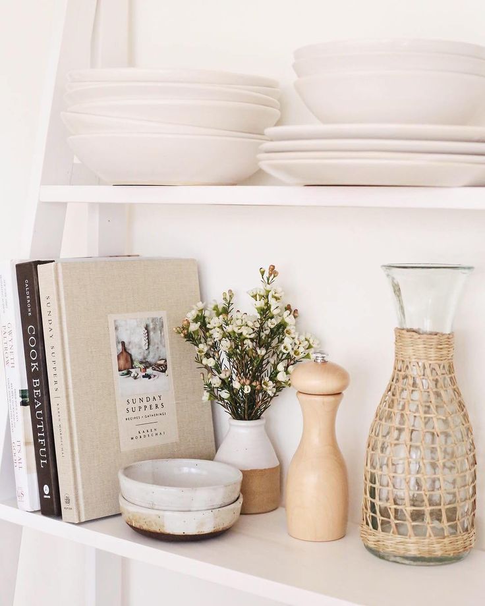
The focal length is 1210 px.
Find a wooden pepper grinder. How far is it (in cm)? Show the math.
Pixel: (317, 456)
Edge pixels: (316, 540), (320, 352)
Size in pixels = √((320 − 316)² + (540 − 352)²) = 188 px
True size ≈ 18.3 cm
Distance from the camera = focal length × true size ÷ size in pixels = 1210 × 18.3 ÷ 188 = 117.8 cm
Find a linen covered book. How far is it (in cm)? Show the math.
Pixel: (118, 372)
Edge pixels: (114, 512), (122, 257)
Size in pixels = √((122 − 114)² + (512 − 257)²) = 255 px
True size ≈ 26.2 cm
Distance from the camera = focal length × true size ÷ size in pixels = 1210 × 26.2 ÷ 255 = 124.3 cm
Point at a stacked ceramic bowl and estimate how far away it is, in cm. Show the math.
Pixel: (168, 123)
Edge pixels: (65, 123), (275, 123)
Size in pixels = 275 − 65 = 210 px
True size ≈ 20.2 cm
Distance from the camera = focal length × true size ÷ size in pixels = 1210 × 20.2 ÷ 210 = 116.4 cm
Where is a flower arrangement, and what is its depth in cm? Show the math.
Pixel: (247, 348)
Edge pixels: (231, 416), (271, 265)
Size in pixels = √((271 − 231)² + (416 − 265)²) = 156 px
True size ≈ 16.4 cm
Distance from the camera = focal length × true size ÷ size in pixels = 1210 × 16.4 ÷ 156 = 127.2 cm
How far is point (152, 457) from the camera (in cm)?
126.9
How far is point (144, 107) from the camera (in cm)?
115.5
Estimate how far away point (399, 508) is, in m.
1.117
